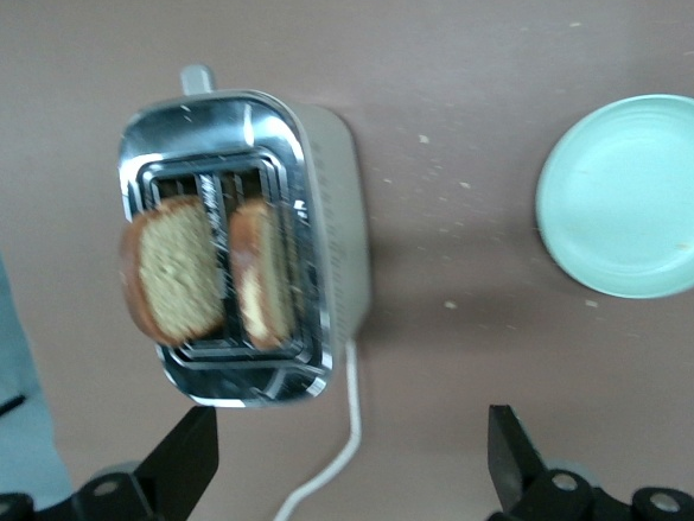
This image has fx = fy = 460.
With depth held fixed, what translation aligns the gripper with the pale green plate at (x=650, y=195) in inches? Roughly is fine. Tell me briefly.
Move 11 inches right and 3 inches up.
In the approach direction, what's the distance between the fingertips and the pale green plate at (x=650, y=195) in inches? Roughly is fine. Tell me briefly.
About 12 inches along the axis.
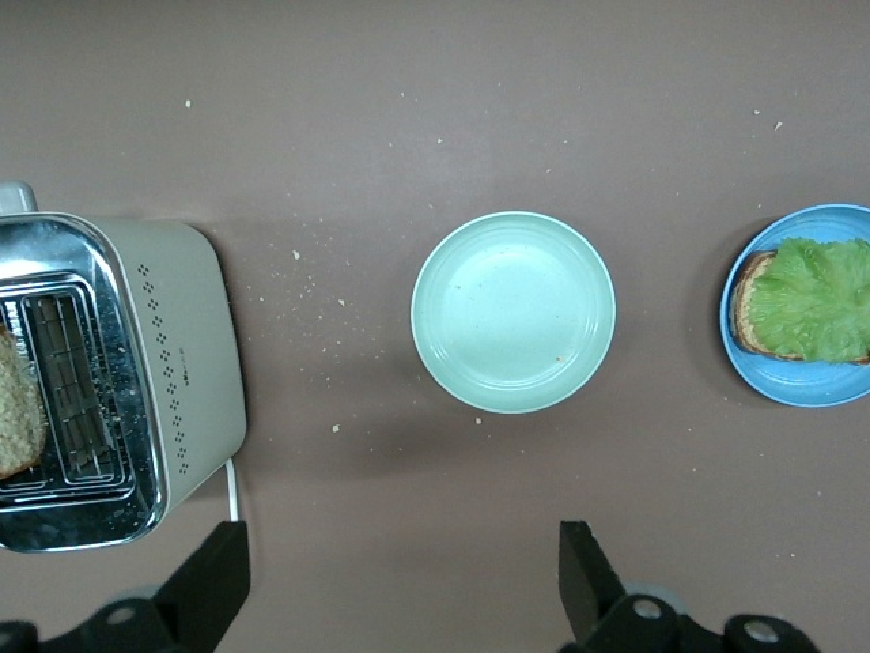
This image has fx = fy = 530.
With depth held fixed, what translation aligns the gripper with the pale green plate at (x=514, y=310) in inches? Roughly is fine. Tell me briefly.
Move 3 inches right and 2 inches up.
In the approach direction, what's the distance between the fingertips and the pale green plate in inches? Roughly is fine. Tell me briefly.
About 15 inches along the axis.
